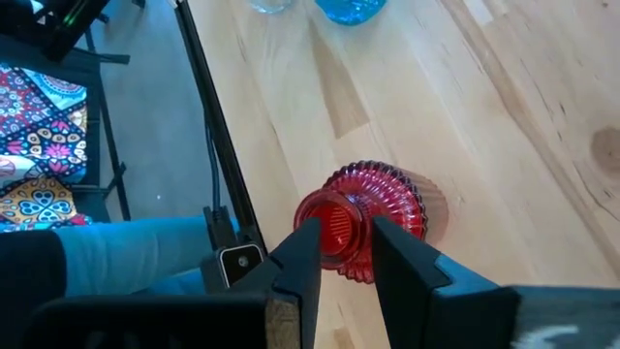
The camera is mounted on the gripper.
Prompt: How far away from the viewer does point (515, 53) sit? Answer in centimeters. Answer in a sentence.
Response: It's 20.0 cm away.

Prompt: Measure point (242, 127) to point (172, 31), straight line. Answer in centimeters. Tell me briefly.
Response: Around 165.9 cm.

Prompt: Please verify whether the lens is less than 60 cm from point (396, 36). Return a boolean.
Response: True

